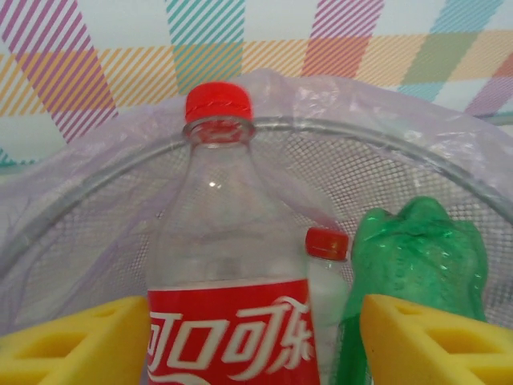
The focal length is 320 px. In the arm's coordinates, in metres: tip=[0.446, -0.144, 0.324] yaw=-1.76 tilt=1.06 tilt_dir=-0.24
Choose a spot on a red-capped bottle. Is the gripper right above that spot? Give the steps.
Red-capped bottle: at (228, 297)
Going straight down, the gripper lands at: (252, 318)
Offset right in the picture ≈ -0.007 m
Offset up in the picture ≈ 0.006 m
Picture right, in the arm's axes = (cos(yaw), sin(yaw)) = (cos(-1.76), sin(-1.76)) = (-0.188, -0.982)
Picture up, in the arm's axes = (-sin(yaw), cos(yaw)) = (0.982, -0.188)
Move = offset right × picture right + offset up × picture up = -0.007 × (-0.188, -0.982) + 0.006 × (0.982, -0.188) = (0.007, 0.006) m
Target = tip + move = (0.446, -0.144) + (0.007, 0.006) = (0.453, -0.138) m
Distance to move = √(0.007² + 0.006²) = 0.009 m
Lined up (within 0.02 m)? 0.009 < 0.02, so yes
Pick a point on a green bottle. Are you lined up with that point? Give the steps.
Green bottle: at (418, 256)
Going straight down, the gripper lands at: (252, 318)
Offset right in the picture ≈ 0.075 m
Offset up in the picture ≈ 0.032 m
Picture right, in the arm's axes = (cos(yaw), sin(yaw)) = (cos(-1.76), sin(-1.76)) = (-0.188, -0.982)
Picture up, in the arm's axes = (-sin(yaw), cos(yaw)) = (0.982, -0.188)
Move = offset right × picture right + offset up × picture up = 0.075 × (-0.188, -0.982) + 0.032 × (0.982, -0.188) = (0.017, -0.080) m
Target = tip + move = (0.446, -0.144) + (0.017, -0.080) = (0.463, -0.224) m
Distance to move = √(0.017² + (-0.080)²) = 0.082 m
Lined up (within 0.02 m)? 0.082 ≥ 0.02, so no
